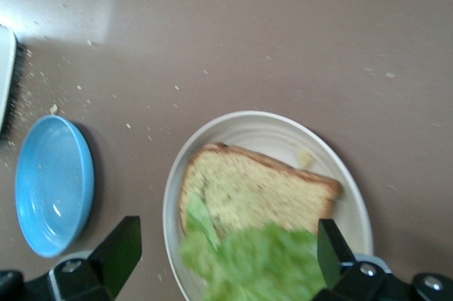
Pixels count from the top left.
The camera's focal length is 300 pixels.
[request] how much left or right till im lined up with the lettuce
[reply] 2.5 cm right.
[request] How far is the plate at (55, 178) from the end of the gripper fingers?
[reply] Distance is 42.1 cm.
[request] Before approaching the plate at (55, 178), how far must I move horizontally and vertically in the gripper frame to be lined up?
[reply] It's 29.1 cm left and 7.2 cm down in the gripper's frame.
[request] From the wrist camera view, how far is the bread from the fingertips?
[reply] 9.8 cm in a straight line.
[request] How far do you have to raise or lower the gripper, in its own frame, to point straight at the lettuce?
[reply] Looks like 6.4 cm down.
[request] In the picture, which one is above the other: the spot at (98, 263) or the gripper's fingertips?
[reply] The gripper's fingertips appear above the spot at (98, 263) in the picture.
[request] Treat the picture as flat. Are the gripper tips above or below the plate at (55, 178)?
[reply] The gripper tips appear below the plate at (55, 178) in the picture.
